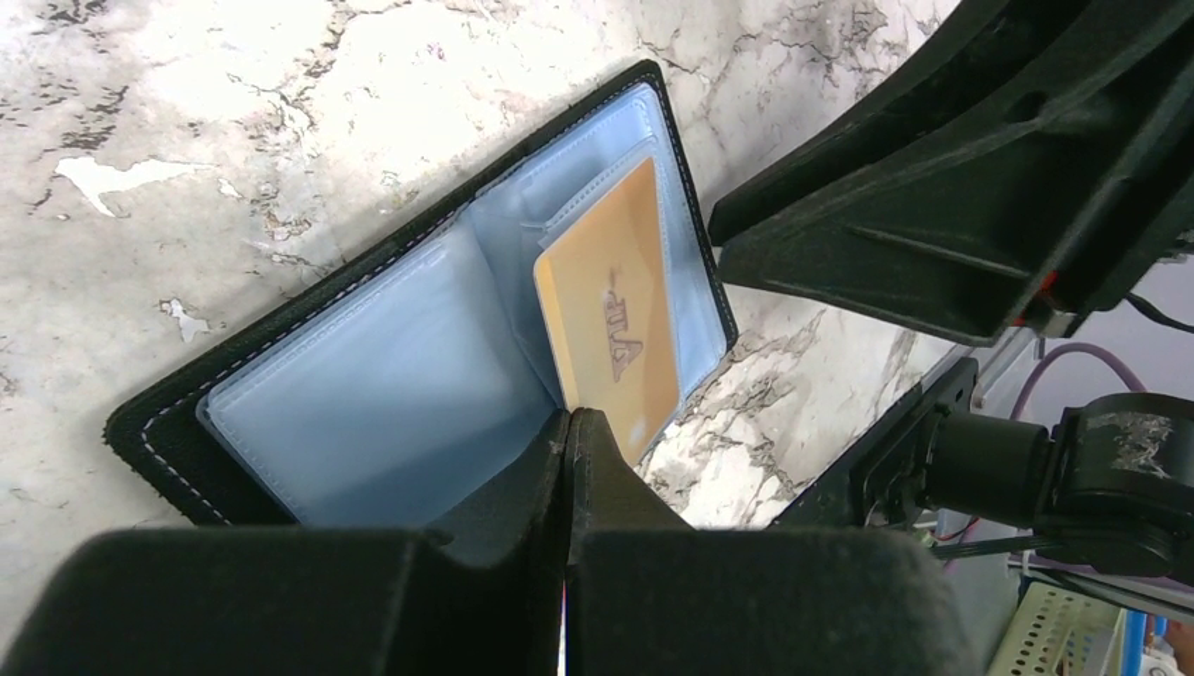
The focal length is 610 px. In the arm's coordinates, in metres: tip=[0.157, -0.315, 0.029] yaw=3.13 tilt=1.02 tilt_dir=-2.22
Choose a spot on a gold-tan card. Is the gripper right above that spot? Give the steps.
Gold-tan card: pixel (613, 310)
Going straight down, the gripper lands at: (518, 407)
Offset right in the picture ≈ 0.010 m
Offset up in the picture ≈ 0.027 m
Picture right, in the arm's axes = (cos(yaw), sin(yaw)) = (cos(3.13), sin(3.13)) = (-1.000, 0.012)
Picture up, in the arm's axes = (-sin(yaw), cos(yaw)) = (-0.012, -1.000)
Move = offset right * picture right + offset up * picture up = 0.010 * (-1.000, 0.012) + 0.027 * (-0.012, -1.000) = (-0.010, -0.027) m
Goal = tip + move = (0.157, -0.315) + (-0.010, -0.027) = (0.147, -0.342) m
Distance to move = sqrt((-0.010)^2 + (-0.027)^2) = 0.029 m
Lined up (within 0.02 m)? 0.029 >= 0.02, so no
